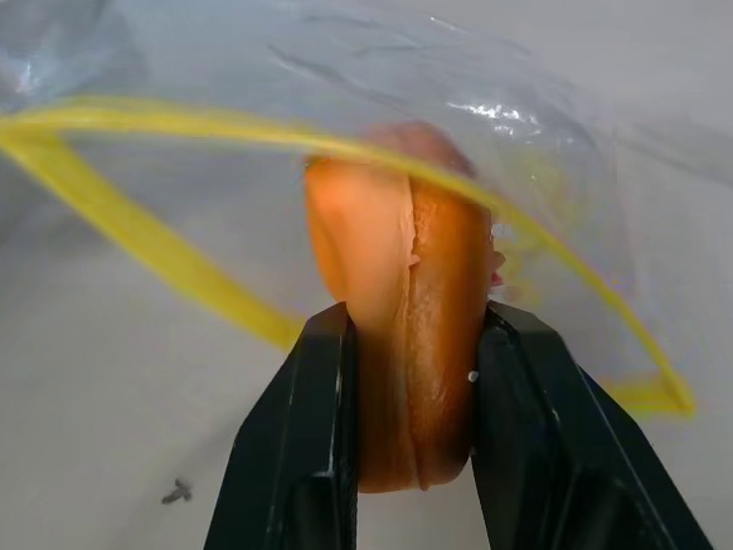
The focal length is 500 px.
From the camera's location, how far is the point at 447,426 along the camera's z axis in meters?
0.075

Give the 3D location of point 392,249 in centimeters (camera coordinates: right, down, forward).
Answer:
(0.4, -0.4, 7.5)

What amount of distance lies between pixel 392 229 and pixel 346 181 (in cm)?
1.2

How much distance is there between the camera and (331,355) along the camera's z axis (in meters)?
0.069

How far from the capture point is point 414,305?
7.4 cm

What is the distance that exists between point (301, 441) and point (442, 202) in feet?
0.133

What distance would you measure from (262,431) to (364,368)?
0.76 inches

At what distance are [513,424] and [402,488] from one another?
0.023 meters

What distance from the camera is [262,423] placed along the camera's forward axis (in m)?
0.064

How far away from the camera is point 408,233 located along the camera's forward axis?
75 mm

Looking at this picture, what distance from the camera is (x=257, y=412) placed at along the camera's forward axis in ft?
0.212

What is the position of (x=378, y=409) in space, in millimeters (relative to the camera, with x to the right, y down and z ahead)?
(2, 20, 75)

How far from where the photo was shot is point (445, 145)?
86 mm

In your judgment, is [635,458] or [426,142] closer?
[635,458]

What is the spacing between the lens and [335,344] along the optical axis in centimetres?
7.1

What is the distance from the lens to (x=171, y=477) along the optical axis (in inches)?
5.55

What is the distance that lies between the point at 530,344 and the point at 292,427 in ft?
0.114

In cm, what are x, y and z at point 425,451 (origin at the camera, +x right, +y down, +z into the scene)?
(0.9, 2.6, 7.5)

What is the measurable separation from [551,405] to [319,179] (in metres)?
0.051
